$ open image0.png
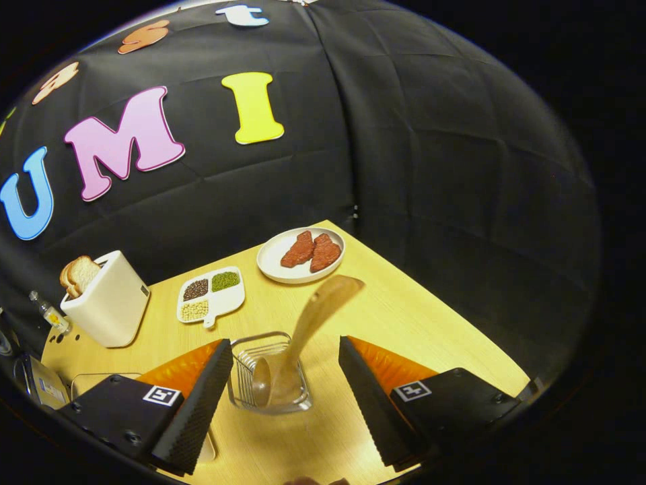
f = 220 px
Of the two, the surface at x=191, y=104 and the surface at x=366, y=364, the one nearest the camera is the surface at x=366, y=364.
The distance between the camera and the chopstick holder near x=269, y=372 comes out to 16.7 centimetres.
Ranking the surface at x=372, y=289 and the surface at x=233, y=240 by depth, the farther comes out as the surface at x=233, y=240.
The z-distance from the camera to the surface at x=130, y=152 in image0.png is 36.9 centimetres.
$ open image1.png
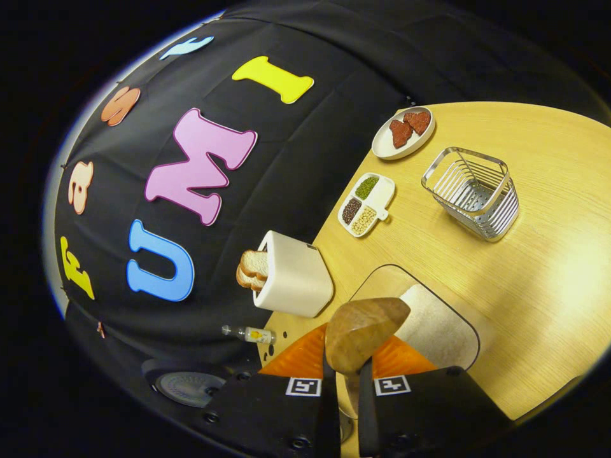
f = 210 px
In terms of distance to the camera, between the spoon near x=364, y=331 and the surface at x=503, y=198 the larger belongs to the surface at x=503, y=198.
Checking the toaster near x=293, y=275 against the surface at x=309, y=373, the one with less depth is the surface at x=309, y=373.
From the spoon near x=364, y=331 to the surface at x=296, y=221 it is 65.2 centimetres.
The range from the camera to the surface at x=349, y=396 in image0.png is 20.5 centimetres.
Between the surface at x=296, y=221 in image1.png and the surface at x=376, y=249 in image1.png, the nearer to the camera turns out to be the surface at x=376, y=249 in image1.png.
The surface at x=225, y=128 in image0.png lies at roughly 51.0 centimetres from the camera.
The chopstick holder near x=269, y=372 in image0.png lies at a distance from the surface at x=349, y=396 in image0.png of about 12.3 centimetres.
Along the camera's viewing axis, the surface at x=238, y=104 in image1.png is 54.9 centimetres out.
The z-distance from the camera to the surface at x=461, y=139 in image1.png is 26.5 centimetres.
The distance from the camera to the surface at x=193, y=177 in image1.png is 59.0 centimetres.
